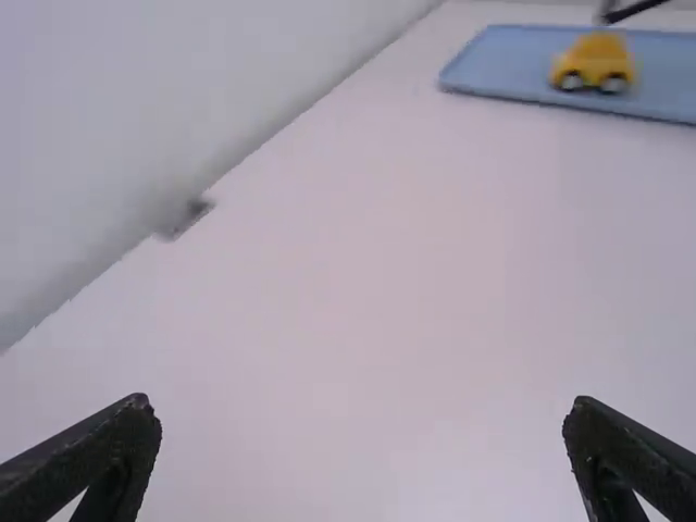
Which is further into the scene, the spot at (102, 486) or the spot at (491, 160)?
spot at (491, 160)

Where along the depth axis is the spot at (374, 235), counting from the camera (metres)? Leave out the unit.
0.391

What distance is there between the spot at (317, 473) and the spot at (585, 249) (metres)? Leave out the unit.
0.277

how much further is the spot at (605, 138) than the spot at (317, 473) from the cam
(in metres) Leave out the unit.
0.227

